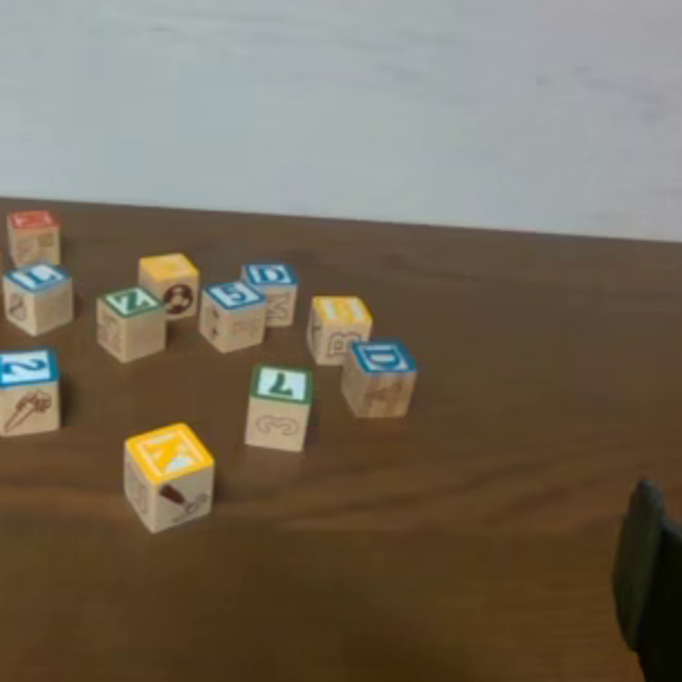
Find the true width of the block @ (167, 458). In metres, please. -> Approx. 0.040 m.
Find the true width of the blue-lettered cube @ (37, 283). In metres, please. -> Approx. 0.039 m.
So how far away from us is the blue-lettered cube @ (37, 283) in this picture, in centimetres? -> Approx. 42.6 cm.
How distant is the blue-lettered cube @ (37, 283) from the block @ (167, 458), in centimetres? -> Approx. 16.7 cm.
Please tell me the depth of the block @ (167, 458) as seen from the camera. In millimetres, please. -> Approx. 308 mm.
